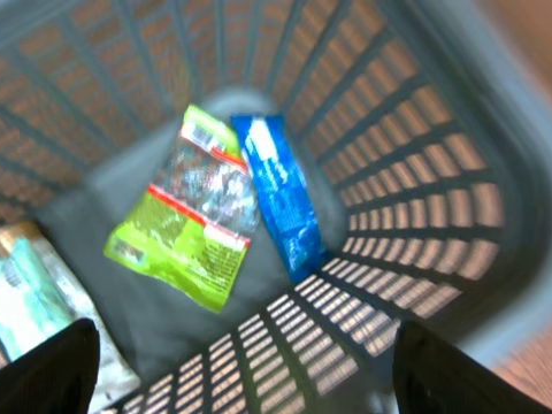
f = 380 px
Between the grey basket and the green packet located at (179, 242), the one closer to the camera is the grey basket.
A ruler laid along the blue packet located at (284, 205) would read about 7.5 in.
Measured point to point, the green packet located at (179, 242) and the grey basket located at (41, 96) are 7.6 in apart.
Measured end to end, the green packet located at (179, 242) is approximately 7.0 in.
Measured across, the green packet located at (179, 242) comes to 4.9 in.
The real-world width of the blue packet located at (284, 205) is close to 2.2 in.
